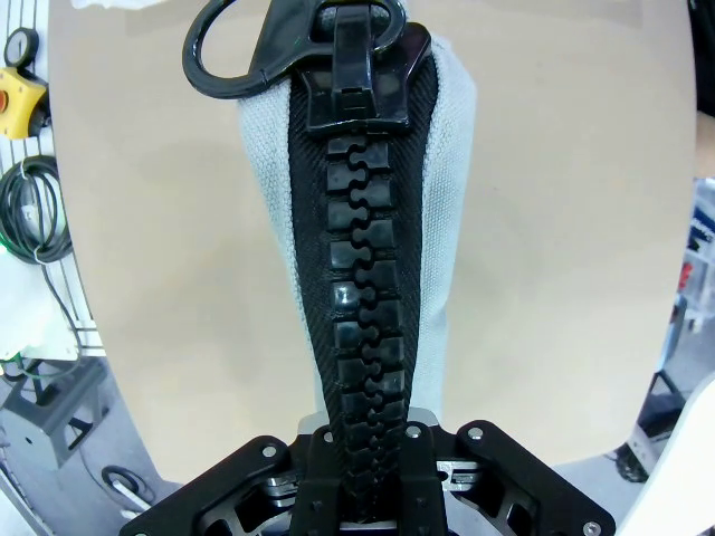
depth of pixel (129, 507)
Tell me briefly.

It's roughly 174.6 cm from the lens.

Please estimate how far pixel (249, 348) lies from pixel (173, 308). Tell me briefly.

I'd say 7.8 cm.

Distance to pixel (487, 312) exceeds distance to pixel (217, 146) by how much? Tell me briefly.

About 5.2 cm further away.

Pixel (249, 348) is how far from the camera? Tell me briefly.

Its depth is about 35.2 cm.

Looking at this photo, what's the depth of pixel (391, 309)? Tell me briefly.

8.0 cm, roughly.

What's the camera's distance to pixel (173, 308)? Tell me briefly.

It's roughly 33.8 cm from the lens.

